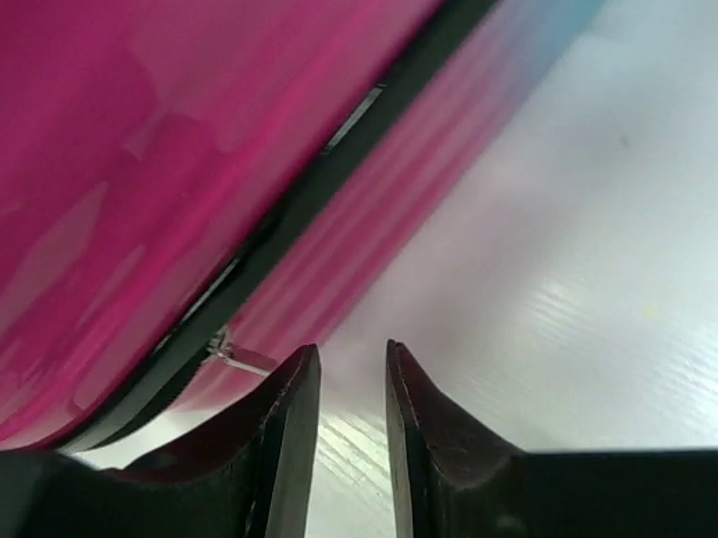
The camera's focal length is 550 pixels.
Which one is farther, camera-wise: the surface at (67, 175) or the surface at (656, 67)?
The surface at (656, 67)

Find the depth of the surface at (304, 381).
13 centimeters

The surface at (75, 225) — depth?
11 centimeters

I need the actual distance from the surface at (656, 67) to the surface at (67, 175), not the on-screen one.
23 centimeters

Which has the larger distance to the camera, the surface at (54, 278) or the surface at (699, 145)?
The surface at (699, 145)

Tell me the distance from the viewpoint to the surface at (692, 81).
23 centimeters

